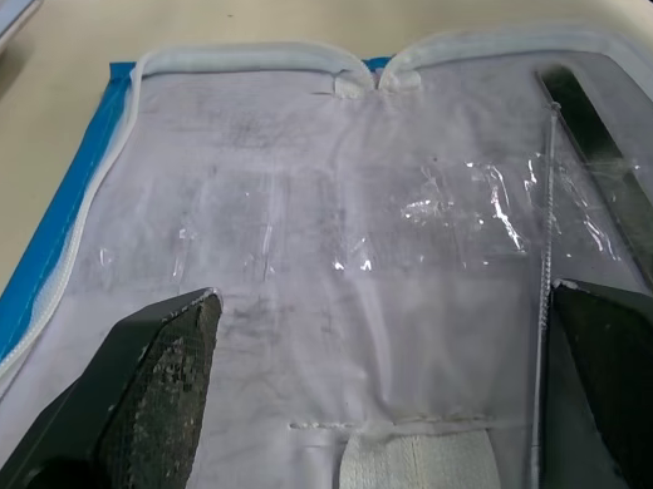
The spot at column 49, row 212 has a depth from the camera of 135 mm.
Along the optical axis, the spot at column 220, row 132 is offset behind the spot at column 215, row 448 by 61 mm.
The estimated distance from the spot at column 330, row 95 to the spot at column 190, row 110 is 45 mm.
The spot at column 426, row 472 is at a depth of 84 mm.
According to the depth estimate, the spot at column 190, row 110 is 159 mm from the camera.
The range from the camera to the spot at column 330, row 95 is 160 mm.
